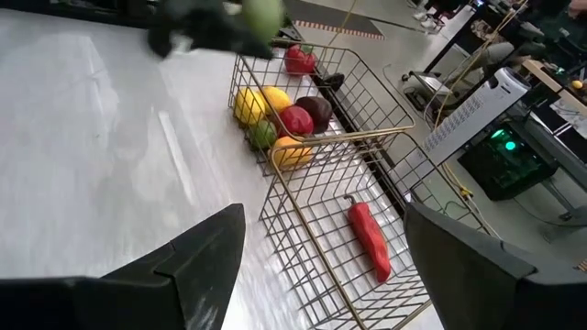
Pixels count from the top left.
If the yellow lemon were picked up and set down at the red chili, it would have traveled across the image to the right.
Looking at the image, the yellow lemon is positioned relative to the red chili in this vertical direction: up.
